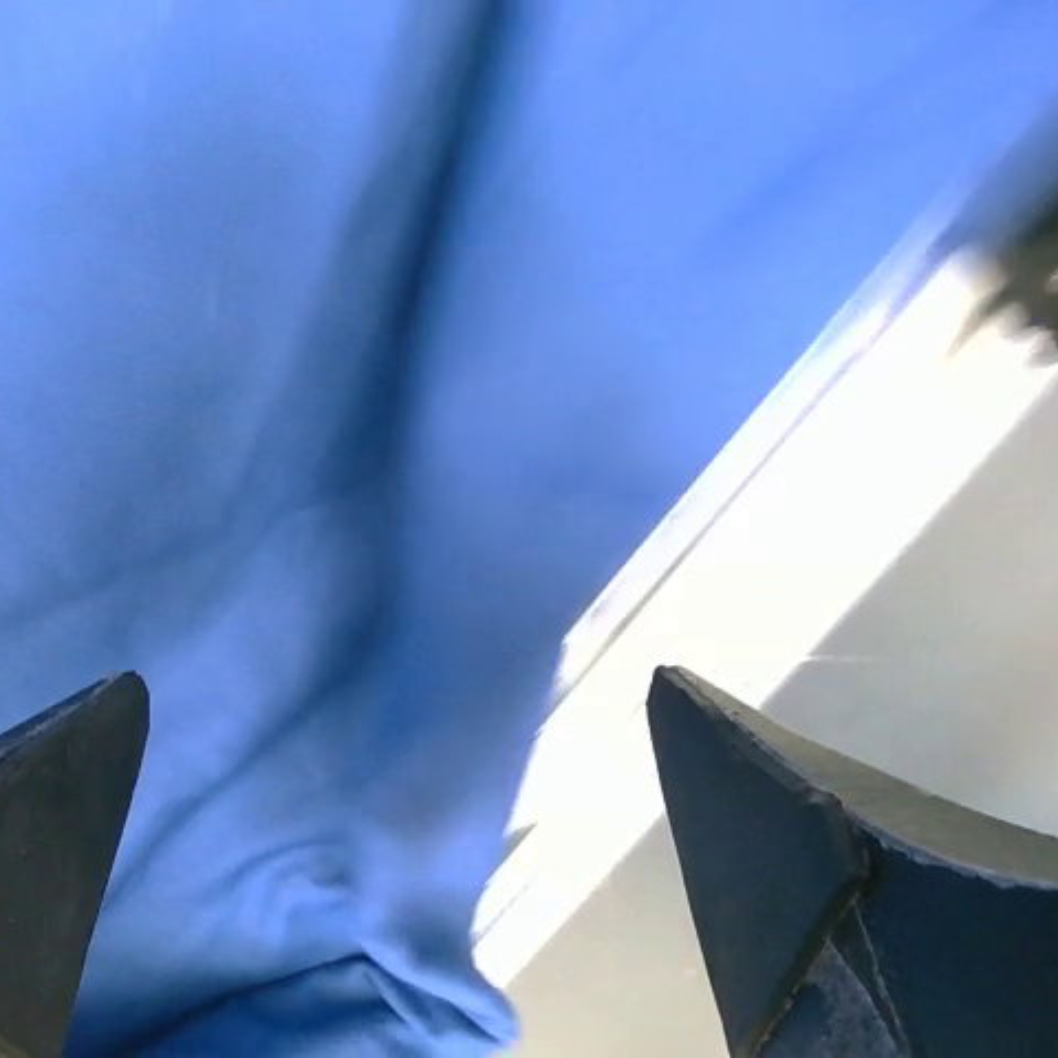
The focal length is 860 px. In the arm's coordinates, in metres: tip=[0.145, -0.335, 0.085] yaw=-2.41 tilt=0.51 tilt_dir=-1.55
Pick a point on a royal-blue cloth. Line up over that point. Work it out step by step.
Royal-blue cloth: pixel (258, 353)
Spot straight below the gripper: (303, 507)
Error right in the picture ≈ -0.007 m
Error up in the picture ≈ 0.039 m
Picture right, in the arm's axes = (cos(yaw), sin(yaw)) = (cos(-2.41), sin(-2.41)) = (-0.744, -0.668)
Picture up, in the arm's axes = (-sin(yaw), cos(yaw)) = (0.668, -0.744)
Move = error right × picture right + error up × picture up = -0.007 × (-0.744, -0.668) + 0.039 × (0.668, -0.744) = (0.031, -0.024) m
Target = tip + move = (0.145, -0.335) + (0.031, -0.024) = (0.176, -0.359) m
Distance to move = √(0.031² + (-0.024)²) = 0.039 m
Already lined up (within 0.02 m)? 0.039 ≥ 0.02, so no
